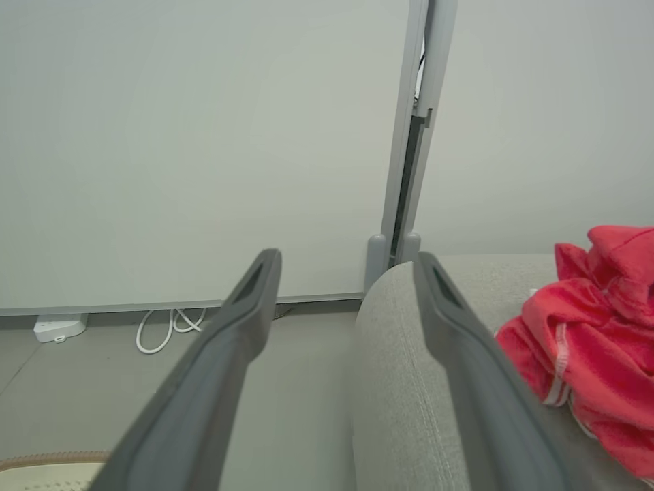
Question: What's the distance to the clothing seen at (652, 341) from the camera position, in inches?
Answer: Around 7.5 in.

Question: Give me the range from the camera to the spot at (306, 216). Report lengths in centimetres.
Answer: Estimated at 66.8 cm.

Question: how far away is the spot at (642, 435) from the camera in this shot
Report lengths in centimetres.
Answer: Depth: 17.5 cm.

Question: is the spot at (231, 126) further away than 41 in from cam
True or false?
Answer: False

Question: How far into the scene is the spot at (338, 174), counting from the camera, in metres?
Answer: That's 0.627 m.

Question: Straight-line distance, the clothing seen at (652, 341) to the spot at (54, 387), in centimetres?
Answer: Looks like 88.8 cm.

